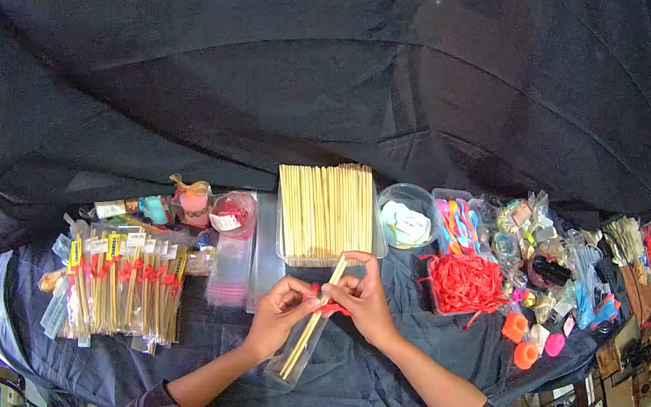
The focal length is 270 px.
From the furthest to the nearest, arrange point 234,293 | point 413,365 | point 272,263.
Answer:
point 272,263, point 234,293, point 413,365

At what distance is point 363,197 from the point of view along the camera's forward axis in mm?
542

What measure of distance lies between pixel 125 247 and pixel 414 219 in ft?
1.916

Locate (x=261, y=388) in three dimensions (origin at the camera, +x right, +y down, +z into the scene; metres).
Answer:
(-0.087, 0.268, 0.321)

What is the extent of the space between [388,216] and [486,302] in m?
0.263

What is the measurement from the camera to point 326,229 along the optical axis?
0.517 meters

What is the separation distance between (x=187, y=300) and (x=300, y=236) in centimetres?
23.9

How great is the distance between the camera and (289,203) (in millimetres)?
518

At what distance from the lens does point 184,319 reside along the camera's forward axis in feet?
1.266

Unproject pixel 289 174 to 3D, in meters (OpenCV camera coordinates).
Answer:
(-0.071, -0.057, 0.532)

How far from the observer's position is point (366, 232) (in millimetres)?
523

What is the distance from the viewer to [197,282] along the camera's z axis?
0.433 meters

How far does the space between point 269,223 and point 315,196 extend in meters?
0.109

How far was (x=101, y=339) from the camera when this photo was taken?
0.315 m

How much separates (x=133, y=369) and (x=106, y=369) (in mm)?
56

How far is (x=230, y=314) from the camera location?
1.355 feet

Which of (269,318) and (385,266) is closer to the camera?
(269,318)

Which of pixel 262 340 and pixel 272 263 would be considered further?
pixel 272 263

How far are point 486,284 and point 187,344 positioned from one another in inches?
21.56

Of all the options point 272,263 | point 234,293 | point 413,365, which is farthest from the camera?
point 272,263

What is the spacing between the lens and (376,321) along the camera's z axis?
329 millimetres

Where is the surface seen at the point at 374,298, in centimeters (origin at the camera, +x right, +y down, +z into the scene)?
(6.7, 12.6, 34.5)
